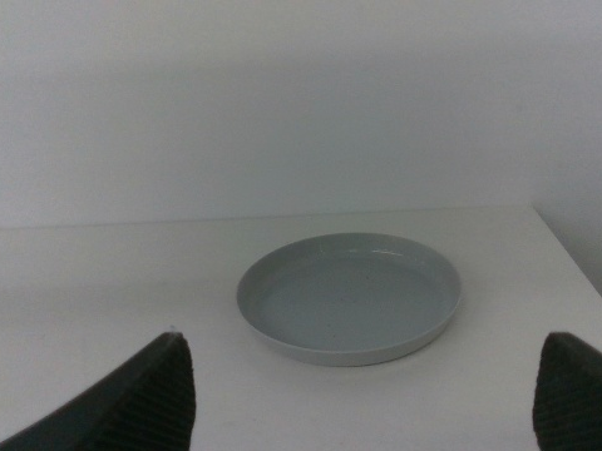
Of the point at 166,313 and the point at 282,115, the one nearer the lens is the point at 166,313.
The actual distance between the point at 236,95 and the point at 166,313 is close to 0.25 m.
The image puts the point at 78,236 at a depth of 0.65 m.
